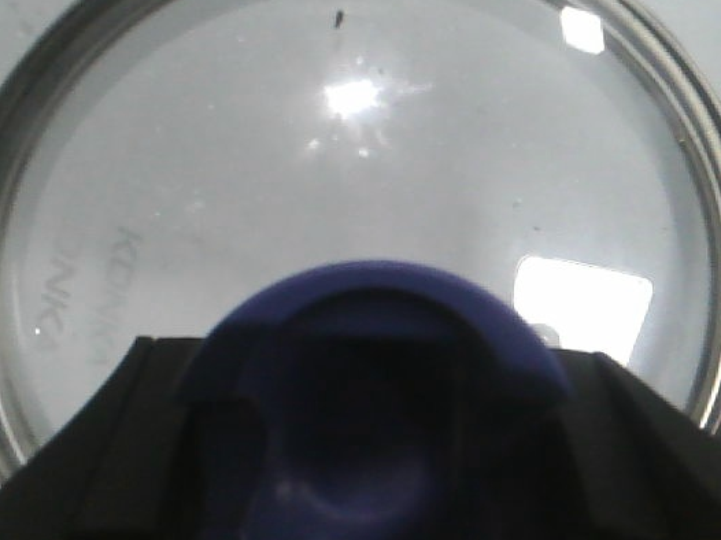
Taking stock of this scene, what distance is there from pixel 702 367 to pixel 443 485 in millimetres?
97

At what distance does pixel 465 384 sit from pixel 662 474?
0.088ft

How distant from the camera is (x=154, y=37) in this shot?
138 mm

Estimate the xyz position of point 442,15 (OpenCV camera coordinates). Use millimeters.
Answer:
(17, -53, 139)

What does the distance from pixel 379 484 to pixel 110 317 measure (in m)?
0.086

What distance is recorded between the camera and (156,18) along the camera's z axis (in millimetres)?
137

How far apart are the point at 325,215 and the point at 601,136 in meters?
0.064

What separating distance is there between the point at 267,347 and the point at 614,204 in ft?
0.316

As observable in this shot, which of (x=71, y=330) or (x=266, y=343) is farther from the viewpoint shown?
(x=71, y=330)

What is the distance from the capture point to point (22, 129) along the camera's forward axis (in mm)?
142

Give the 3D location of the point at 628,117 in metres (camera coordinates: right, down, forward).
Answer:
(0.059, -0.034, 0.147)

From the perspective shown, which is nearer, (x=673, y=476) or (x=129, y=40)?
(x=673, y=476)

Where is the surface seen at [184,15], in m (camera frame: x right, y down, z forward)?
(-0.036, -0.052, 0.137)

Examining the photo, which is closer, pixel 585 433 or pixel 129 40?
pixel 585 433

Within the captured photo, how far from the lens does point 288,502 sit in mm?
98

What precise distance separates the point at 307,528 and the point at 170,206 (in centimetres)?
8.0

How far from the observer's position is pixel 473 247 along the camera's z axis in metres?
0.156

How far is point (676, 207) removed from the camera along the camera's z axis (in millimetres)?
153

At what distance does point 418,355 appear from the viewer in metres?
0.096

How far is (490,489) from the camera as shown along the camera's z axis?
0.313 feet

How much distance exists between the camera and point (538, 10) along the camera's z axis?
139mm
